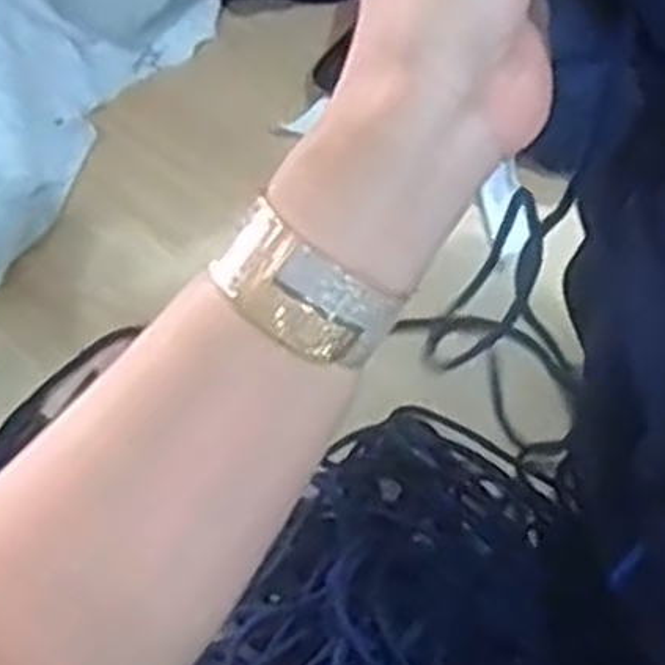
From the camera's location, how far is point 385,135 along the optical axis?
0.288 metres

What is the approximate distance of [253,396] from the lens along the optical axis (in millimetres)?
306

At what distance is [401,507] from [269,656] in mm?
100

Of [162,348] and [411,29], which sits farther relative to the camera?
[162,348]

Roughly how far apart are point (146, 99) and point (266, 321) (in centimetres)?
40.4

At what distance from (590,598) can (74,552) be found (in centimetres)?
27.6

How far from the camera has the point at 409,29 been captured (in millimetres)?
277

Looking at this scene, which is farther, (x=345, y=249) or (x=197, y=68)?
(x=197, y=68)

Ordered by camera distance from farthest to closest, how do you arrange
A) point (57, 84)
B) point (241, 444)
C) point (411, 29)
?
point (57, 84)
point (241, 444)
point (411, 29)

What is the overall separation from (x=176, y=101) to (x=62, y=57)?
6.7 centimetres

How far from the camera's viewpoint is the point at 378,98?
284 mm

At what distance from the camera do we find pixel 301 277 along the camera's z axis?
0.300 metres

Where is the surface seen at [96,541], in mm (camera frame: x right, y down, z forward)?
(-62, 55, 312)

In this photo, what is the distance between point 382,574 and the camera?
1.581ft

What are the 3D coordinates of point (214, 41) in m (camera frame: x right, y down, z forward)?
(-0.068, -0.169, 0.682)

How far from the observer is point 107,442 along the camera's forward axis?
31.4 cm

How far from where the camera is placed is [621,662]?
1.643ft

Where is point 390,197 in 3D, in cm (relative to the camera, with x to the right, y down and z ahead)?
(1.5, -3.5, 29.7)

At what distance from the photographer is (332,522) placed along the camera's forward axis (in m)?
0.537

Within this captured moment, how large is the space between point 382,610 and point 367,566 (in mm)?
19

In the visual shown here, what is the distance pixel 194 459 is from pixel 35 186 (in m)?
0.344

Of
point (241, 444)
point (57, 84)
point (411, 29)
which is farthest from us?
point (57, 84)
